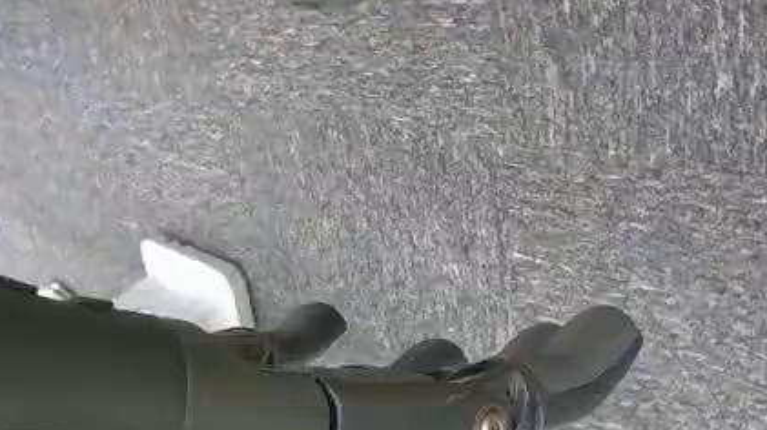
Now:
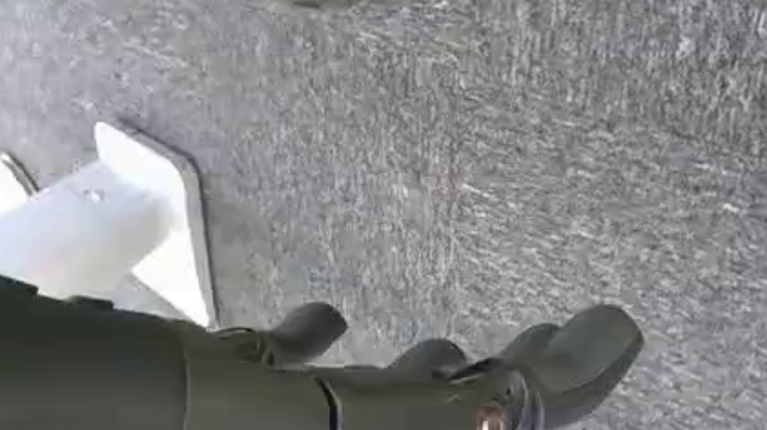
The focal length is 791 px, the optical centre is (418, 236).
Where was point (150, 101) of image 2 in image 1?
[192, 212]
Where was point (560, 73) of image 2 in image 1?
[599, 128]
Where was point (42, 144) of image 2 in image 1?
[91, 269]
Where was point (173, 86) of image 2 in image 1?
[214, 195]
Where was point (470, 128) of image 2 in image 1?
[514, 195]
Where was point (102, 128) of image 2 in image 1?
[148, 245]
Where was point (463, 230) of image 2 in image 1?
[520, 300]
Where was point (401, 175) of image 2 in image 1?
[449, 253]
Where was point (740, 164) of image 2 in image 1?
out of view
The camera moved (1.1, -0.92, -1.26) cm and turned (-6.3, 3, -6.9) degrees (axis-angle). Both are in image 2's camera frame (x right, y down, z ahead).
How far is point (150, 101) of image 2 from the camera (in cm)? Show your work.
In image 1: (192, 212)
Lens distortion: small
Corrected for the turn = (192, 212) rotated by (6.3, -3, 6.9) degrees = (154, 93)
Shift in y = 93 - 101 = -8 px, too small to triangulate
Estimated depth ≈ 124.7 cm
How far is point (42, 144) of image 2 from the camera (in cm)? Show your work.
In image 1: (91, 269)
Lens distortion: small
Corrected for the turn = (91, 269) rotated by (6.3, -3, 6.9) degrees = (44, 139)
Shift in y = 139 - 144 = -5 px, too small to triangulate
Estimated depth ≈ 165.2 cm
